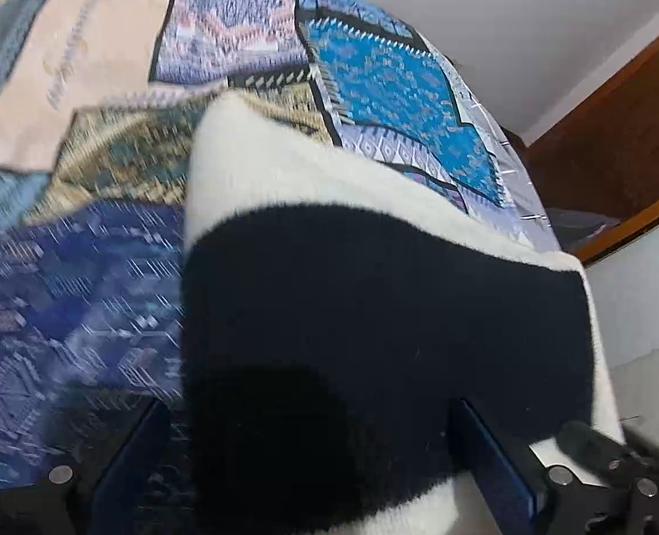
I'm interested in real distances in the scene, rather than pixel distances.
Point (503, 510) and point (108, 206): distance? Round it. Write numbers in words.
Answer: Eight inches.
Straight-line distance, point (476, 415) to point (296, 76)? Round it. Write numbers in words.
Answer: Thirteen inches.
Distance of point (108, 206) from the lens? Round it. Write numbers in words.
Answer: Six inches.
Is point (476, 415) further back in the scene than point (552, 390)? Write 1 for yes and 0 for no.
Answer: 0
